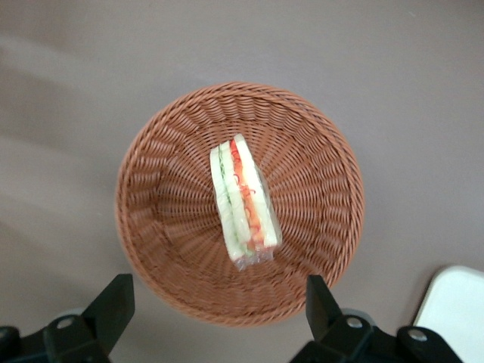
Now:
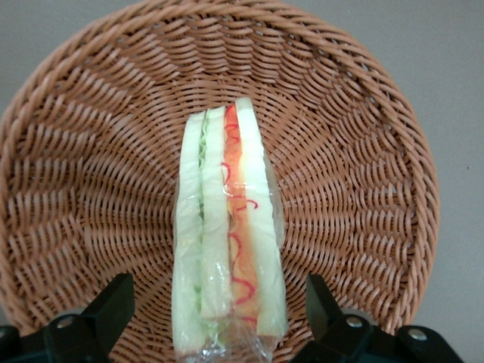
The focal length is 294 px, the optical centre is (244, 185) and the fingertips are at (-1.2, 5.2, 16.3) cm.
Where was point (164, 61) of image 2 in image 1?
[190, 124]
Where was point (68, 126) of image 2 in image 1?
[147, 171]
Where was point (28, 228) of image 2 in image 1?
[139, 230]
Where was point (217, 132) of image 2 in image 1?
[228, 157]
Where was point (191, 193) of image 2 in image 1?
[222, 192]
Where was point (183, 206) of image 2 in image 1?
[220, 199]
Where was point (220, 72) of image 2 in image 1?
[222, 120]
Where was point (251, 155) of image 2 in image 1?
[247, 167]
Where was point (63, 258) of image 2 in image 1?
[157, 245]
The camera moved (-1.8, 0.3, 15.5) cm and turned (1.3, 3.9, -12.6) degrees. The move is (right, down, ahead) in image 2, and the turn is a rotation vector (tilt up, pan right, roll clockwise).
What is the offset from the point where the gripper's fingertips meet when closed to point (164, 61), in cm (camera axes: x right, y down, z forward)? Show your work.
Match in image 1: (190, 124)
Lens distortion: small
With the camera's turn undone = (190, 124) rotated by (-1.3, -3.9, 12.6) degrees = (184, 118)
Disparity in y = 118 − 61 = 57 px
Pixels from centre = 118 − 185 = -67 px
Depth = (focal length × move down − pixels from centre × move ahead) ÷ disparity = (294 × 0.3 − (-67) × 15.5) ÷ 57 = (88.2 − (-1038.5)) ÷ 57 = 1126.7 ÷ 57 = 19.8 cm
Right of the camera = (x − centre x) × depth ÷ focal length = (164 − 244) × 19.8 ÷ 294 = -5.4 cm
Down from the camera = (y − centre y) × depth ÷ focal length = (61 − 185) × 19.8 ÷ 294 = -8.4 cm
Offset = (right, down, depth) − fingertips = (-5.4, -8.4, 19.8) − (-1.2, 5.2, 16.3) = (-4.2, -13.6, 3.5) cm
Between the fingers? no
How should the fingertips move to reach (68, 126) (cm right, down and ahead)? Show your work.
Match in image 1: (147, 171)
Lens distortion: small
With the camera's turn undone = (147, 171) rotated by (-1.3, -3.9, 12.6) degrees = (129, 154)
Disparity in x = 129 − 68 = 61 px
Pixels from centre = 129 − 244 = -115 px
Depth = (focal length × move right − pixels from centre × move ahead) ÷ disparity = (294 × (-1.8) − (-115) × 15.5) ÷ 61 = (-529.2 − (-1782.5)) ÷ 61 = 1253.3 ÷ 61 = 20.5 cm
Right of the camera = (x − centre x) × depth ÷ focal length = (68 − 244) × 20.5 ÷ 294 = -12.3 cm
Down from the camera = (y − centre y) × depth ÷ focal length = (126 − 185) × 20.5 ÷ 294 = -4.1 cm
Offset = (right, down, depth) − fingertips = (-12.3, -4.1, 20.5) − (-1.2, 5.2, 16.3) = (-11.1, -9.3, 4.2) cm
Between the fingers? no
